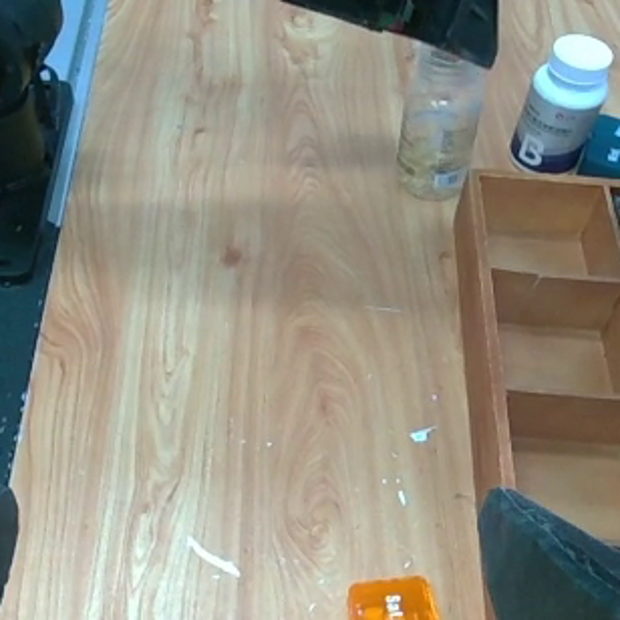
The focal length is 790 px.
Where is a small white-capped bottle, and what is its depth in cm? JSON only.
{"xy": [570, 87], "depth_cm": 51.2}
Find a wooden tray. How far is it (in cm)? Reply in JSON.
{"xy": [592, 361], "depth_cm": 47.5}
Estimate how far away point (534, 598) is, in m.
0.121
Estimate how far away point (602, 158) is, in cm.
55.2
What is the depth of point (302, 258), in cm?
51.6
